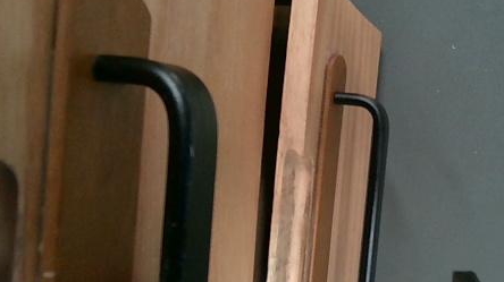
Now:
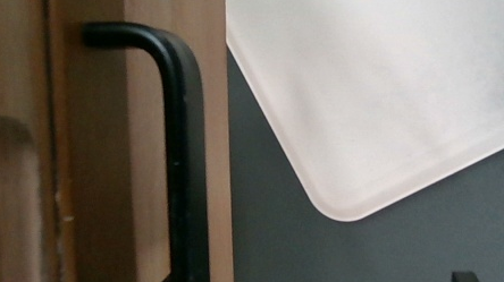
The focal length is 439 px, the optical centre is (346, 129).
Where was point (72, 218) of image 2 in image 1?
moved
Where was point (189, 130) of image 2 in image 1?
moved
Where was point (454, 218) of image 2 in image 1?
out of view
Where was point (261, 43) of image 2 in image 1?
out of view
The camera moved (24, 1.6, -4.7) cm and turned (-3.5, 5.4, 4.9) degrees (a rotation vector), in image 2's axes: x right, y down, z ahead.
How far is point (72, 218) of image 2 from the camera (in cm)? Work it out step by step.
Same point in image 1: it moved, so can't triangulate
Estimated depth ≈ 12.9 cm
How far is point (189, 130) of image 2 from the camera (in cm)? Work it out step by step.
Same point in image 1: it moved, so can't triangulate
Estimated depth ≈ 12.6 cm
